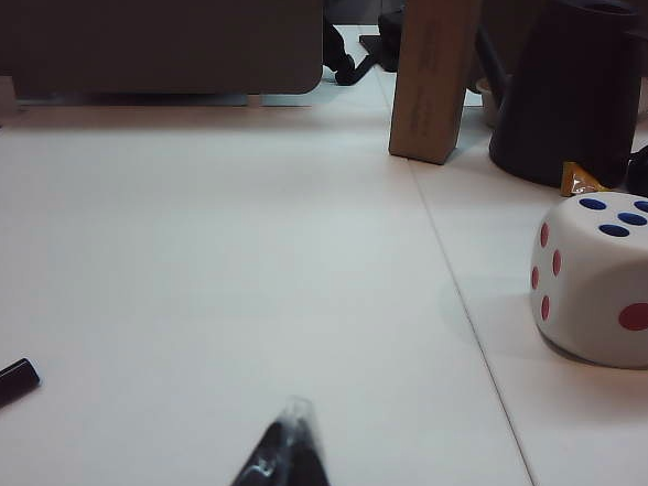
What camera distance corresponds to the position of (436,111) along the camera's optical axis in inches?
21.01

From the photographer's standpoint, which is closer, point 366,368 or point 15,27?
point 366,368

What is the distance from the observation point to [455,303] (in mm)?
353

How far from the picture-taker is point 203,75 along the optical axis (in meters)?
0.699

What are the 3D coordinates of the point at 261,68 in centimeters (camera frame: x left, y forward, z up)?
(8.6, 69.4, 24.2)

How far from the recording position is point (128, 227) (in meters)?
0.440

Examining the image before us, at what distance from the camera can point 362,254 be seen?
40.7cm

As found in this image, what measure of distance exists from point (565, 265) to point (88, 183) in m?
0.445

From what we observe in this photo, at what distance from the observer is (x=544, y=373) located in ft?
0.979

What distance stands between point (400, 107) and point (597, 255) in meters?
0.327

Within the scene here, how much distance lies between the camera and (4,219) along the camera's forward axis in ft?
1.478

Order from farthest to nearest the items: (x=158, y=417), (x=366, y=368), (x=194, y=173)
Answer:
(x=194, y=173) → (x=366, y=368) → (x=158, y=417)

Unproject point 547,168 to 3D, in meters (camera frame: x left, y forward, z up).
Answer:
(-0.228, 0.507, 0.077)

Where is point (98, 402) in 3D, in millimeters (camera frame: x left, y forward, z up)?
(123, 280, -87)

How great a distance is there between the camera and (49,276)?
37.9 cm

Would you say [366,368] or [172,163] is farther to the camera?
[172,163]

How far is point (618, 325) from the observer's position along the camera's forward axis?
280 millimetres

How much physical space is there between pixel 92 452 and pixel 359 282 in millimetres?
199

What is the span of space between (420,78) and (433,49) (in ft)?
0.106

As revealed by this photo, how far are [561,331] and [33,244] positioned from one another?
0.400m

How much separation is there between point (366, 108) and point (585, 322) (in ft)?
1.692

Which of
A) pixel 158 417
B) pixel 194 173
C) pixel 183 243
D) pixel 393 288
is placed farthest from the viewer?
pixel 194 173
